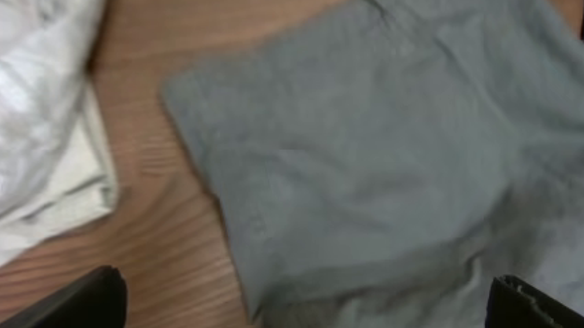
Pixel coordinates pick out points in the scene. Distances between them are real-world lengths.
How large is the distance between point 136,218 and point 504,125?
27.9cm

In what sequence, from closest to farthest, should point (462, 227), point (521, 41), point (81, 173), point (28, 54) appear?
point (28, 54) < point (81, 173) < point (462, 227) < point (521, 41)

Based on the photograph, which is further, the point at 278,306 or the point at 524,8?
the point at 524,8

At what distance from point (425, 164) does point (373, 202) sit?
0.05m

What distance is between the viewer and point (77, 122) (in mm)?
274

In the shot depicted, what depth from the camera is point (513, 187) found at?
1.092ft

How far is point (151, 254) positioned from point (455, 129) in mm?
235

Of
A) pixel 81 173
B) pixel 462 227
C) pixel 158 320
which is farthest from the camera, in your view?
pixel 462 227

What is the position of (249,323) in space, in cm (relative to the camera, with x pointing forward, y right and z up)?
(30.1, -2.7, -10.4)

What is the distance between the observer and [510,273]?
1.082 ft

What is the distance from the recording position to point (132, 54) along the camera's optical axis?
12.51 inches

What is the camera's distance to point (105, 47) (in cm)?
31.6

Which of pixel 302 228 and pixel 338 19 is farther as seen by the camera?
pixel 338 19

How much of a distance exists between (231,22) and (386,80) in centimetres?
12.5

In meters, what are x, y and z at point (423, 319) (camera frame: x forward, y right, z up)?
(0.312, 0.092, -0.107)

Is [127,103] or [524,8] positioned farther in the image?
[524,8]

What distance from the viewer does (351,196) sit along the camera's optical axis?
1.048ft

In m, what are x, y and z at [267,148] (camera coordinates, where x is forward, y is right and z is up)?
(0.318, -0.017, 0.011)

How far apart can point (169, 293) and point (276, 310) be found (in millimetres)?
71

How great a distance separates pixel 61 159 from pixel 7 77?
0.06m

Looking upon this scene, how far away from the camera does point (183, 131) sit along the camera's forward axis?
31.4 centimetres

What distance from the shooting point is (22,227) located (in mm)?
276

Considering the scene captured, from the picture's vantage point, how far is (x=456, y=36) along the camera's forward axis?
0.35 m
